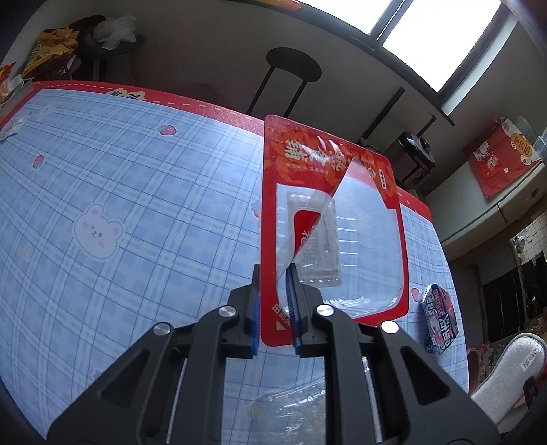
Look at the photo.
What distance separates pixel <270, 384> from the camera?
14.8 cm
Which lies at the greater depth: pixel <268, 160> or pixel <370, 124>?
pixel <370, 124>
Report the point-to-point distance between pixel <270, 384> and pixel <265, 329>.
11.0 cm
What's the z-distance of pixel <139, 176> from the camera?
20.4 cm
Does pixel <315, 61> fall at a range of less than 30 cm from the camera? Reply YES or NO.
NO
